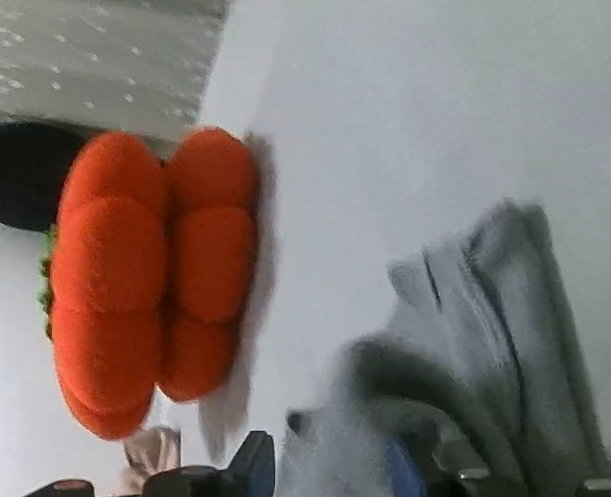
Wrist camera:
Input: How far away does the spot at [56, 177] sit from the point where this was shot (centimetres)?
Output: 244.4 cm.
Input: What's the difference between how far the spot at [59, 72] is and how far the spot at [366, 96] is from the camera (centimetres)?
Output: 191.4 cm.
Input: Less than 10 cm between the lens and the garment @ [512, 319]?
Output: No.
